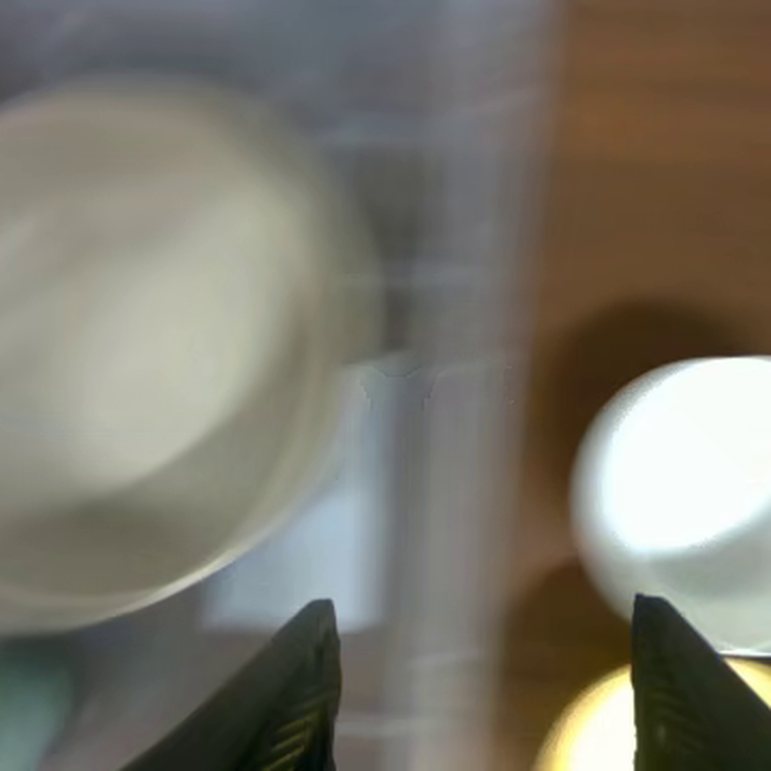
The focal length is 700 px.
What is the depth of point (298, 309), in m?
0.290
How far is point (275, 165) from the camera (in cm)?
26.7
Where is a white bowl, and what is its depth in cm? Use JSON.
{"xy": [744, 504], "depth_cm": 32.5}
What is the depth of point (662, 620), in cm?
8.4
